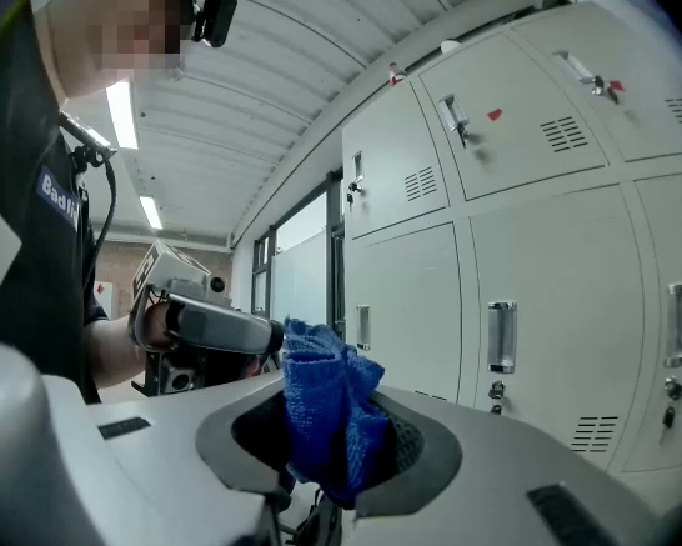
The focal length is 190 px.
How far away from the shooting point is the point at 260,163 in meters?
1.961

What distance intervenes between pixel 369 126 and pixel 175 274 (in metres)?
0.618

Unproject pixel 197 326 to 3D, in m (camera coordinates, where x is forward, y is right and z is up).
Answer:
(0.097, -0.089, -0.033)

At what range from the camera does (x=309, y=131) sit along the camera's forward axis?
5.172ft

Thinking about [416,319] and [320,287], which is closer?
[416,319]

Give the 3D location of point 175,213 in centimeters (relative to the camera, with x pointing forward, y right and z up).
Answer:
(260.2, -289.8, 109.4)

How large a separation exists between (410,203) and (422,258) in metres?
0.125

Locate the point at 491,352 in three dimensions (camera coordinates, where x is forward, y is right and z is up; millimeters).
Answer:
(236, 235, -122)

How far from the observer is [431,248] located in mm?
340

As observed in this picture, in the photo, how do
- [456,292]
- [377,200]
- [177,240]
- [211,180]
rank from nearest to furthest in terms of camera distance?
[456,292] < [377,200] < [211,180] < [177,240]

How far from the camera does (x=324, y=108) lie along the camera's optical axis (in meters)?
1.366

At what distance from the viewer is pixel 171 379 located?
9.8 cm

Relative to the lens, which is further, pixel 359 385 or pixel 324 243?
pixel 324 243

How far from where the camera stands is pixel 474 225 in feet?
0.920

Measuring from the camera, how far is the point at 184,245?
10.748ft

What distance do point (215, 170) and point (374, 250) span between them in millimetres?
2515

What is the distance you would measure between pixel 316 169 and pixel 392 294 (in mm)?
1905

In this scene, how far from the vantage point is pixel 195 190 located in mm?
2206

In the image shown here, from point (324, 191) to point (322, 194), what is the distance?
0.136 feet

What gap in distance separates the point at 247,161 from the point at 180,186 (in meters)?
1.173

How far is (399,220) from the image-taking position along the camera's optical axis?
401 millimetres

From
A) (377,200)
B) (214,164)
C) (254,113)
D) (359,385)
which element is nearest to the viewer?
(359,385)

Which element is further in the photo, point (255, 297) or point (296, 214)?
point (255, 297)
